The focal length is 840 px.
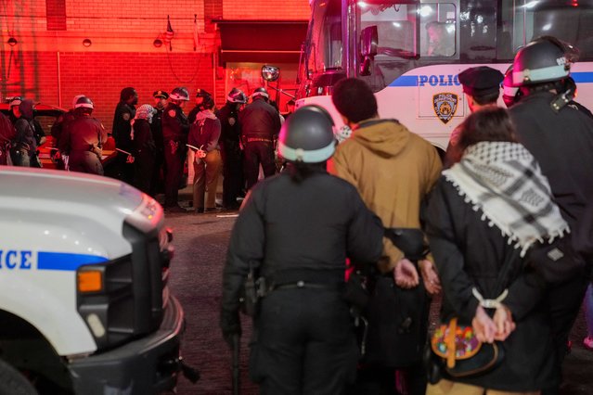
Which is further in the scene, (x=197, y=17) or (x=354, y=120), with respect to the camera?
(x=197, y=17)

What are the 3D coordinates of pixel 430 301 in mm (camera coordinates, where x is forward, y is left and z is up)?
(4953, -793, -619)

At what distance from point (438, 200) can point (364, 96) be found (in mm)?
1255

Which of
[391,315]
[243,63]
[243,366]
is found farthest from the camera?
[243,63]

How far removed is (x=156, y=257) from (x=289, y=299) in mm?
745

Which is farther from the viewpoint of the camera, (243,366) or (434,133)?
(434,133)

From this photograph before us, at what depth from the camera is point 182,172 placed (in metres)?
14.5

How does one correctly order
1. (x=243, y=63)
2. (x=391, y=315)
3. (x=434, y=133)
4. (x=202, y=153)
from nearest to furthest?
(x=391, y=315)
(x=434, y=133)
(x=202, y=153)
(x=243, y=63)

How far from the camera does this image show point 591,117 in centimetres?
521

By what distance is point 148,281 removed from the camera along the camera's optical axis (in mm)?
4105

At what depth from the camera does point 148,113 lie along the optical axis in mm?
14484

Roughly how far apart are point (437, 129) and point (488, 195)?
283 inches

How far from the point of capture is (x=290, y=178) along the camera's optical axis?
4.07 metres

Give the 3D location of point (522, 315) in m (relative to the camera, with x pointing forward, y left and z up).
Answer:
(3.76, -1.02, -0.53)

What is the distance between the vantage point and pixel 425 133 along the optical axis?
10.8 metres

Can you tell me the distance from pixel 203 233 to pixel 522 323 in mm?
8356

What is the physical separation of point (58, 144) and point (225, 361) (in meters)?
8.64

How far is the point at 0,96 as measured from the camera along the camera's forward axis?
19.3 meters

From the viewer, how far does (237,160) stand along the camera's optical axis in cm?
1467

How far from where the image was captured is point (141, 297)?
406 cm

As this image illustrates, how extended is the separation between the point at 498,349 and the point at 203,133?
10546 mm

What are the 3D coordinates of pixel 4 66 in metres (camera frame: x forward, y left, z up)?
(19.22, 6.73, 3.02)
